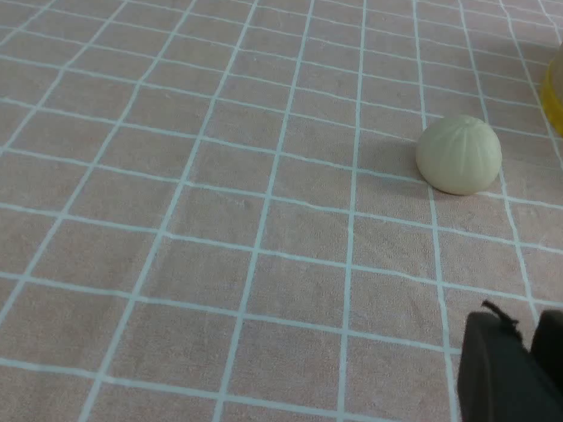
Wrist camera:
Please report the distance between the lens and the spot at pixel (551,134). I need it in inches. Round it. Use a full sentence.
The distance from the camera to the spot at pixel (551,134) is 16 in.
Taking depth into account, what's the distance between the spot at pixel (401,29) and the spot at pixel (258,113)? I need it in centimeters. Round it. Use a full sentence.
The direct distance between the spot at pixel (401,29) and the spot at pixel (258,113) works out to 22 cm.
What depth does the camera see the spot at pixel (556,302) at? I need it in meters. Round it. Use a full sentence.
The camera sees the spot at pixel (556,302) at a depth of 0.28 m.
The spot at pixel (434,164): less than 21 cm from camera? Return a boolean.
False
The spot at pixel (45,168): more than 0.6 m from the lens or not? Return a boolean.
False
